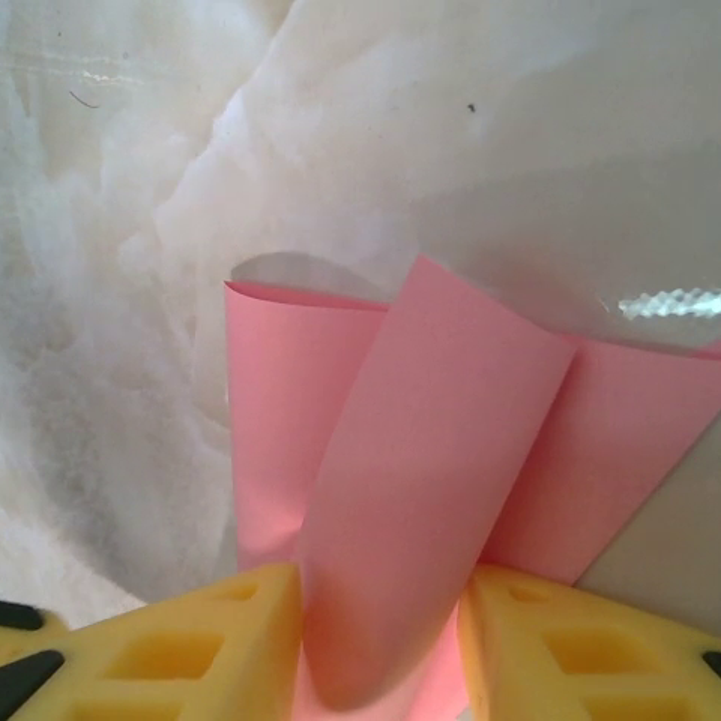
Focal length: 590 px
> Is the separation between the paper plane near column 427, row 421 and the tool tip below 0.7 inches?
No.
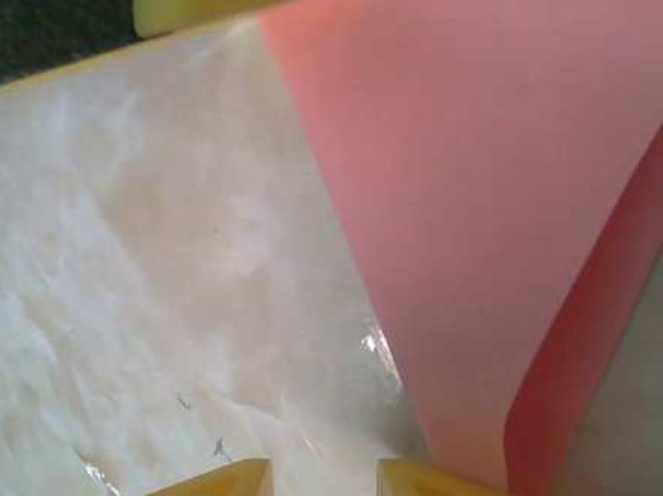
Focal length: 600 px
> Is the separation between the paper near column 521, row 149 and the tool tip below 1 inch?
No.
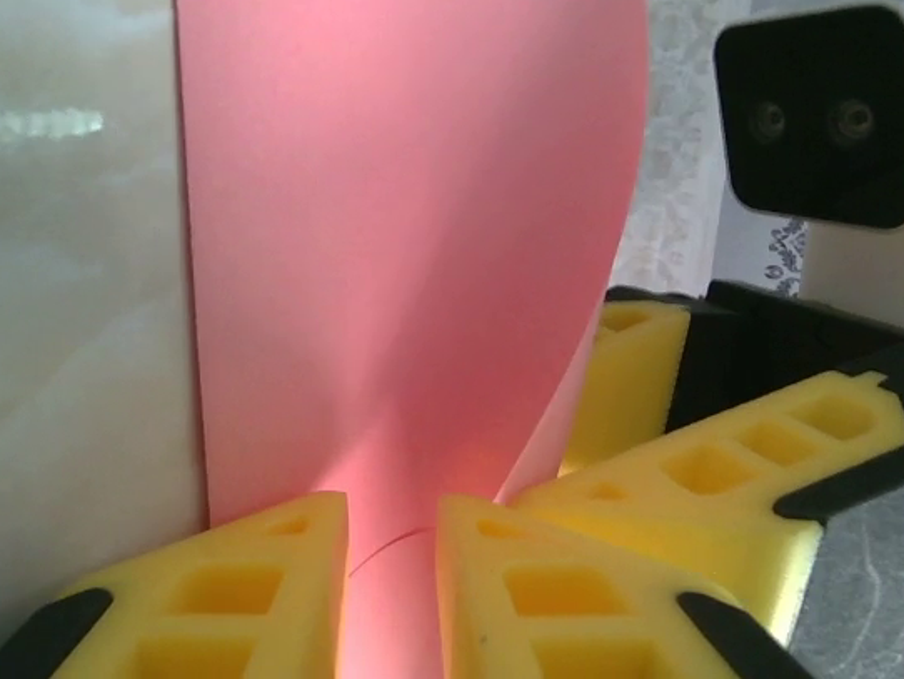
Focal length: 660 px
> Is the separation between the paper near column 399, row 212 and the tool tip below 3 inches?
Yes.
